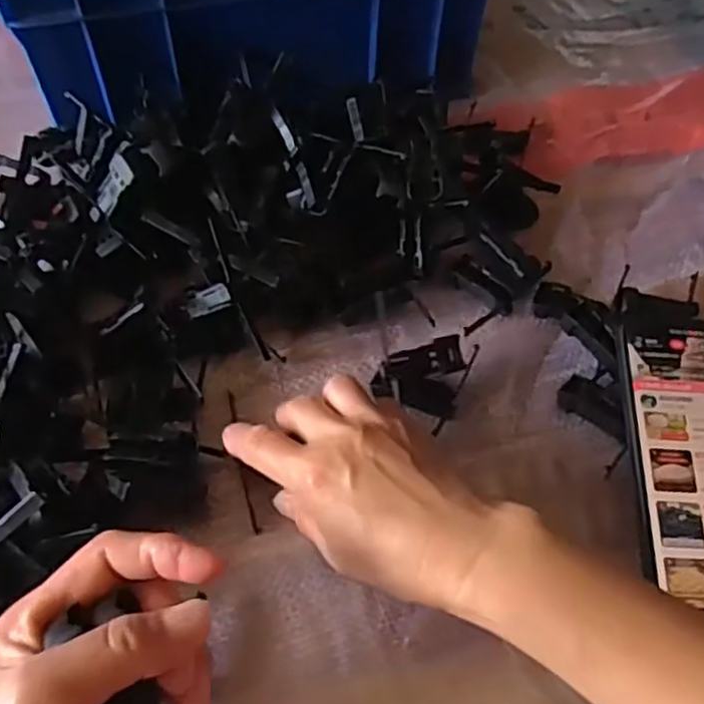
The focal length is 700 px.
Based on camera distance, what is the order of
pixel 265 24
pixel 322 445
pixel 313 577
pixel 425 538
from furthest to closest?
pixel 265 24, pixel 313 577, pixel 322 445, pixel 425 538

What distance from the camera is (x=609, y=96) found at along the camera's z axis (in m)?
0.584

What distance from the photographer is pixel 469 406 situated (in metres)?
0.400

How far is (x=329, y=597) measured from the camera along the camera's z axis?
333 mm

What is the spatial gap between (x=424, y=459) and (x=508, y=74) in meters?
0.418

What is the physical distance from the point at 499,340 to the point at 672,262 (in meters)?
0.145

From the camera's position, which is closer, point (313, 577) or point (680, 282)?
point (313, 577)

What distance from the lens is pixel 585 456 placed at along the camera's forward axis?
0.378m

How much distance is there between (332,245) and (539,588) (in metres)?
0.247

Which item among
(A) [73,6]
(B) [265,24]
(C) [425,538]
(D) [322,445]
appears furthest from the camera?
(B) [265,24]

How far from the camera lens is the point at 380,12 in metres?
0.498

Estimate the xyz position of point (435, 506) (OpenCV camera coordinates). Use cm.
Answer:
(3.4, 6.2, 27.8)

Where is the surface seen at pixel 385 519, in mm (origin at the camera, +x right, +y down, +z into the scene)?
(14, 67, 280)

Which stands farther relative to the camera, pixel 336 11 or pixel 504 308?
pixel 336 11

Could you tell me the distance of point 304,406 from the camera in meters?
0.341

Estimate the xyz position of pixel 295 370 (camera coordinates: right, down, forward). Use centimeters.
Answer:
(-3.2, 1.1, 41.1)

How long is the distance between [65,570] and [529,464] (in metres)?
0.231

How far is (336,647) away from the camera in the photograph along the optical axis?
319 mm

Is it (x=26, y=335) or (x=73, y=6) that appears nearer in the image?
(x=26, y=335)

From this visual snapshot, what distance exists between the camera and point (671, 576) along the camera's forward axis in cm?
32.3

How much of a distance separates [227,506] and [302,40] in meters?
0.331

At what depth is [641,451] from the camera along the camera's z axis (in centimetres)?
35.0

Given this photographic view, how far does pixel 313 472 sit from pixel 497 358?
0.164 metres
